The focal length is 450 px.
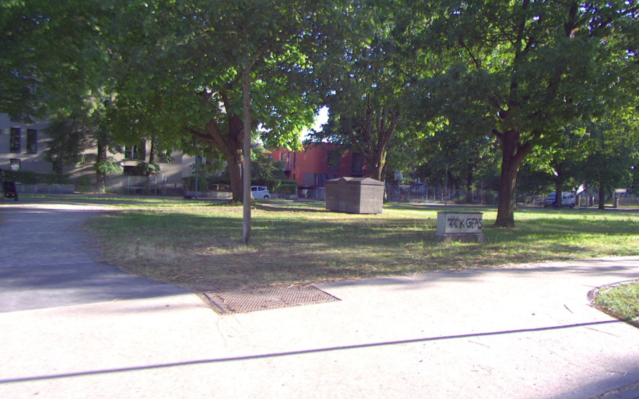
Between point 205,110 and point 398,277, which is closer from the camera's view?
point 398,277

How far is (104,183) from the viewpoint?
4518 cm

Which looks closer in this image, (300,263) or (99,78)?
(300,263)

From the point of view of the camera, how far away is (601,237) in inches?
549

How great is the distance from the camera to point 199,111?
16838 mm

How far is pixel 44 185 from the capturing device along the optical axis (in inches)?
1516

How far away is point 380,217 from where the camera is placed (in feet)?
55.3

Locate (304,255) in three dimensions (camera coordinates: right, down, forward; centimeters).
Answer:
(-27, 94, 777)

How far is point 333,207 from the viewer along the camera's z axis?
22.5m

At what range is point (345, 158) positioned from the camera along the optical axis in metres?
72.0

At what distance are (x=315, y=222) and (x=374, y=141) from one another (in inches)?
908

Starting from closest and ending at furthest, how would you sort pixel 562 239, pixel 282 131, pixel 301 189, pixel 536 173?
pixel 562 239
pixel 282 131
pixel 536 173
pixel 301 189

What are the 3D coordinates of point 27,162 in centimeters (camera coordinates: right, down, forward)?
(-2858, -344, 4267)

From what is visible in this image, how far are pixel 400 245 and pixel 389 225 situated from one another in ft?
13.2

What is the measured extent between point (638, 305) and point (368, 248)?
4.42 metres

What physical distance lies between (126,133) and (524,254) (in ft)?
53.3

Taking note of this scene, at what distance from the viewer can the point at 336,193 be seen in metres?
22.3

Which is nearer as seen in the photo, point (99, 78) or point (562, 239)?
point (99, 78)

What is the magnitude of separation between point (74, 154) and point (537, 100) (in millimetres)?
40308

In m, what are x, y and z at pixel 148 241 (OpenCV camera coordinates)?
(-3.23, 0.75, 8.28)

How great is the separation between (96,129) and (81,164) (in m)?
8.75

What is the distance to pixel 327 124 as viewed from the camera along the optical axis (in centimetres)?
3944

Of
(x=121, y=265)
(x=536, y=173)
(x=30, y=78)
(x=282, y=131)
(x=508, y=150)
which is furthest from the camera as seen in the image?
(x=536, y=173)
